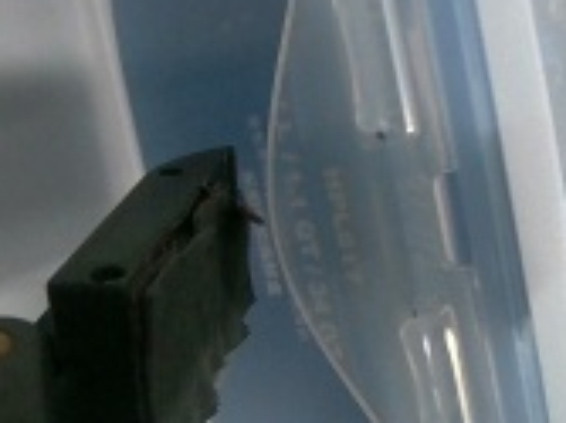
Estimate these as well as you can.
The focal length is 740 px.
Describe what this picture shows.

A dark gripper finger with a ragged, worn pad is close to a clear plastic piece with a curved edge and faint lettering, with blue and pale surfaces around it.

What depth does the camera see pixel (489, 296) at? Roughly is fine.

Around 0.09 m.

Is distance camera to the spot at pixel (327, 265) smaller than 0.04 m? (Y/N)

N.

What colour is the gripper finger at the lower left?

The gripper finger is a very dark grey, close to black.

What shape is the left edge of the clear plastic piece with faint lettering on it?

Curved, bulging outward

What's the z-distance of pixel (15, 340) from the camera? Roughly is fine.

Around 0.07 m.

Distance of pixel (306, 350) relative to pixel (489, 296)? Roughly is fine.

Around 0.03 m.

